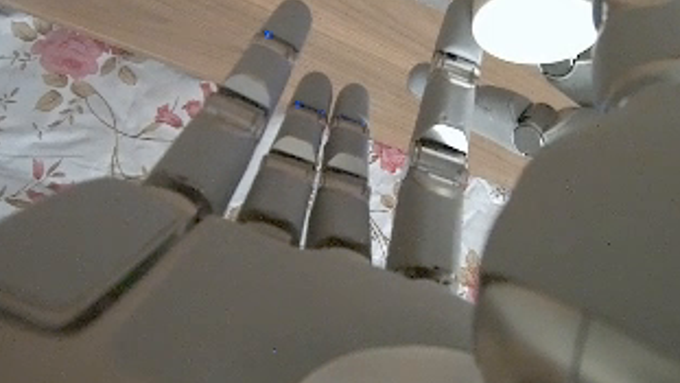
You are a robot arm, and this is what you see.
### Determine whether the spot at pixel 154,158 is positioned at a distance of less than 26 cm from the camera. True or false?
false

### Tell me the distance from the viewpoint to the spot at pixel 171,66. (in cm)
54.0 cm

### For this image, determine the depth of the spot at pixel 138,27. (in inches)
19.0 in

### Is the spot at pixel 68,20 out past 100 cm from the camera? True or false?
false

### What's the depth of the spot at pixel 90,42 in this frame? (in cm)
52.8 cm

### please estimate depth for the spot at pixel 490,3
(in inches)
5.3 in

